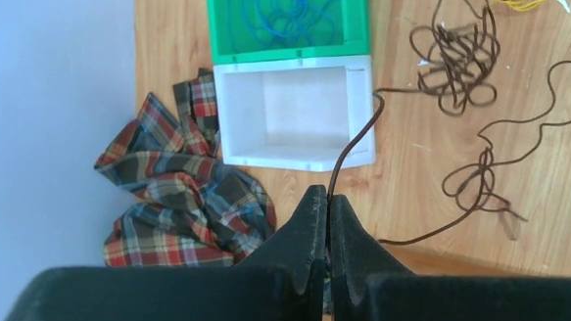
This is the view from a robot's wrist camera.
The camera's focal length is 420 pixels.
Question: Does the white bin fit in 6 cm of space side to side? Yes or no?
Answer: no

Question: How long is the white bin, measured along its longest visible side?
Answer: 18.5 cm

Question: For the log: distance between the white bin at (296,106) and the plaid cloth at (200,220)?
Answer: 23.4 cm

